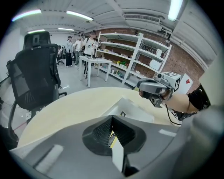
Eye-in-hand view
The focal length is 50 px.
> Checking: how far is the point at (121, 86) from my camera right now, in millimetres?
Somewhere near 2021 millimetres.
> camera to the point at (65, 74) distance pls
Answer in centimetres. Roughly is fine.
That's 168 centimetres.
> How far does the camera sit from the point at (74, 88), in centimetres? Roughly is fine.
Close to 126 centimetres.
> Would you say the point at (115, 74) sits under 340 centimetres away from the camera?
Yep
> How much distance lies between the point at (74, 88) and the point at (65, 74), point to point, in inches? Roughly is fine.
roughly 43 inches
